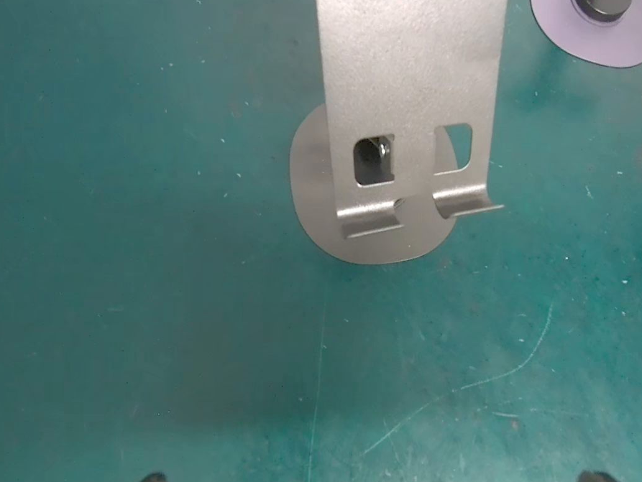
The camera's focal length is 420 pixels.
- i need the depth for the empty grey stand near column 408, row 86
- 131 millimetres
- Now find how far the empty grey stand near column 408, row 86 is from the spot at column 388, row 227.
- 42 millimetres
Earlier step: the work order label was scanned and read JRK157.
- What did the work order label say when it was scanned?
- It read JRK157.
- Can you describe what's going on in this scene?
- A grey metal stand with nothing resting on it sits on a scratched, speckled green surface. At the top right corner, part of a flat, rounded purple piece with a black part on it is visible. Small dark tips poke in at the bottom edge.
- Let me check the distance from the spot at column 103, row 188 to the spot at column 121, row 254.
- 30 millimetres
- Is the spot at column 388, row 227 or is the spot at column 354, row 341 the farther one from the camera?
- the spot at column 354, row 341
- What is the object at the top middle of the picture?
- It is a grey metal stand with two curved lips at the front and a rounded base, like one for holding a phone.
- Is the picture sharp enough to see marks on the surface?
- Yes, scratches and specks are visible.
